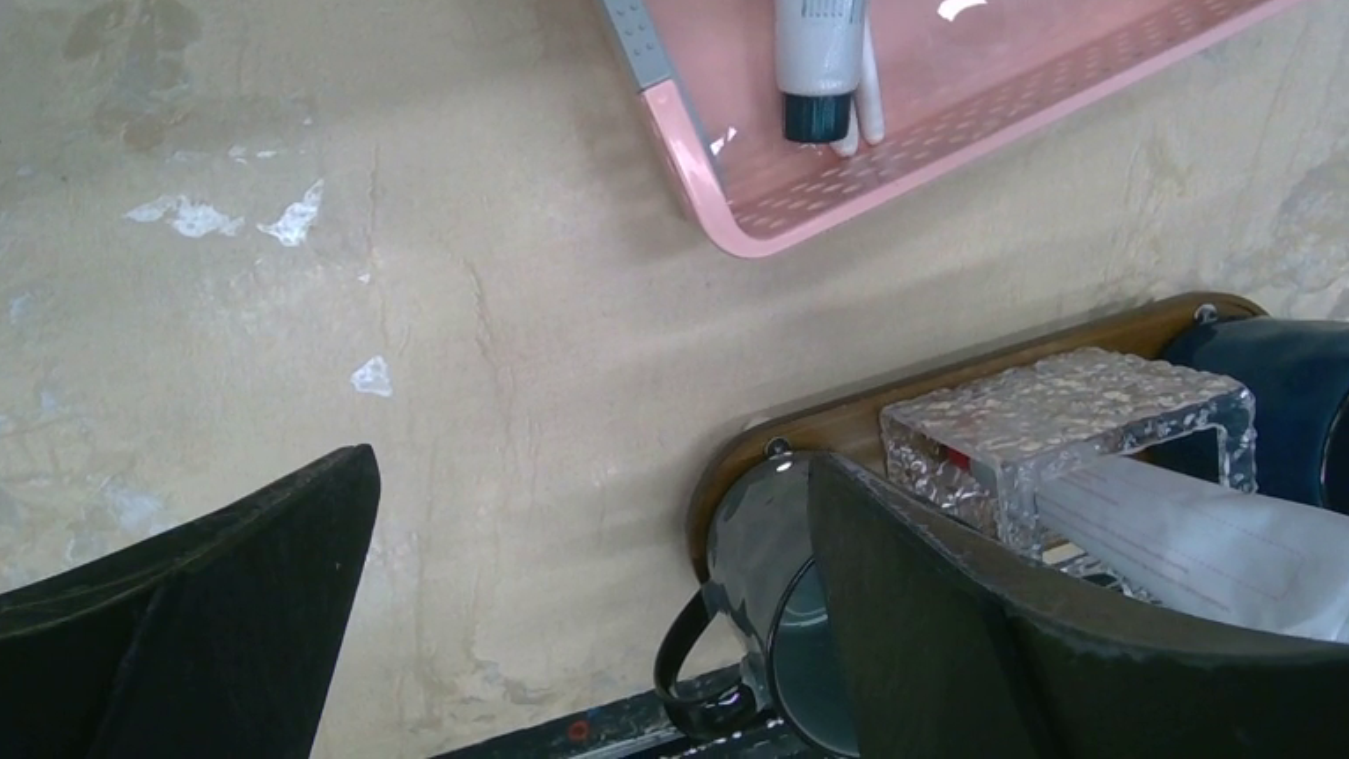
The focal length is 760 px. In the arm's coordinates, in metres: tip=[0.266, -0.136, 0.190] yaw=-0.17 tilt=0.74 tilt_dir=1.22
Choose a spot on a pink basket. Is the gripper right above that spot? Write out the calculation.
Pink basket: pixel (1009, 64)
Going straight down, the gripper lands at: (539, 347)
Error right in the picture ≈ 0.214 m
Error up in the picture ≈ 0.128 m
Picture right, in the arm's axes = (cos(yaw), sin(yaw)) = (cos(-0.17), sin(-0.17)) = (0.986, -0.169)
Picture up, in the arm's axes = (-sin(yaw), cos(yaw)) = (0.169, 0.986)
Move = error right × picture right + error up × picture up = 0.214 × (0.986, -0.169) + 0.128 × (0.169, 0.986) = (0.233, 0.090) m
New position = tip + move = (0.266, -0.136) + (0.233, 0.090) = (0.499, -0.046) m
Length of the move = √(0.233² + 0.090²) = 0.250 m
Lined up (within 0.02 m)? 0.250 ≥ 0.02, so no
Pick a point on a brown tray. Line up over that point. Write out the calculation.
Brown tray: pixel (833, 425)
Going straight down, the gripper lands at: (539, 347)
Error right in the picture ≈ 0.125 m
Error up in the picture ≈ -0.033 m
Picture right, in the arm's axes = (cos(yaw), sin(yaw)) = (cos(-0.17), sin(-0.17)) = (0.986, -0.169)
Picture up, in the arm's axes = (-sin(yaw), cos(yaw)) = (0.169, 0.986)
Move = error right × picture right + error up × picture up = 0.125 × (0.986, -0.169) + (-0.033) × (0.169, 0.986) = (0.118, -0.054) m
New position = tip + move = (0.266, -0.136) + (0.118, -0.054) = (0.384, -0.190) m
Length of the move = √(0.118² + (-0.054)²) = 0.130 m
Lined up before moving (within 0.02 m)? 0.130 ≥ 0.02, so no
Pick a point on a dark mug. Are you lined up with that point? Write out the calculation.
Dark mug: pixel (765, 590)
Going straight down, the gripper lands at: (539, 347)
Error right in the picture ≈ 0.068 m
Error up in the picture ≈ -0.069 m
Picture right, in the arm's axes = (cos(yaw), sin(yaw)) = (cos(-0.17), sin(-0.17)) = (0.986, -0.169)
Picture up, in the arm's axes = (-sin(yaw), cos(yaw)) = (0.169, 0.986)
Move = error right × picture right + error up × picture up = 0.068 × (0.986, -0.169) + (-0.069) × (0.169, 0.986) = (0.055, -0.080) m
New position = tip + move = (0.266, -0.136) + (0.055, -0.080) = (0.321, -0.216) m
Length of the move = √(0.055² + (-0.080)²) = 0.097 m
Lined up (within 0.02 m)? 0.097 ≥ 0.02, so no
